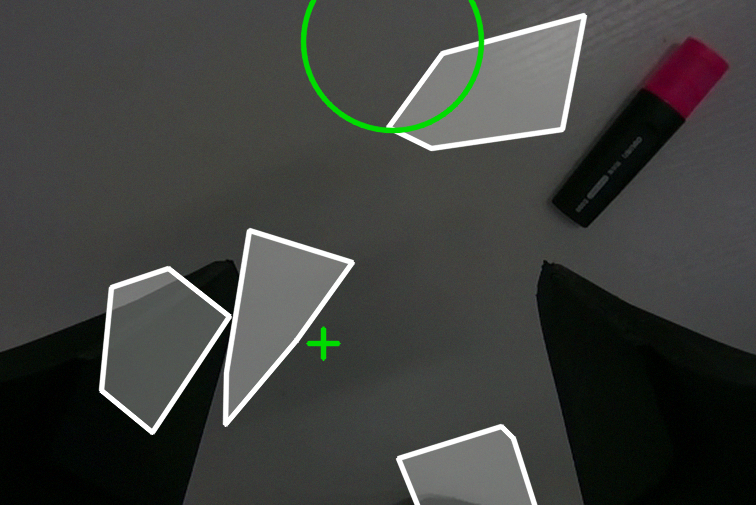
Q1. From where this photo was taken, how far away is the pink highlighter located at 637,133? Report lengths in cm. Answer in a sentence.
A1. The camera sees the pink highlighter located at 637,133 at a depth of 25.8cm.

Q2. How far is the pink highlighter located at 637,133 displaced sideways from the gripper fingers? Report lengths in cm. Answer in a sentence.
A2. Lining my fingers up with the pink highlighter located at 637,133 takes a sideways move of 12.2cm right.

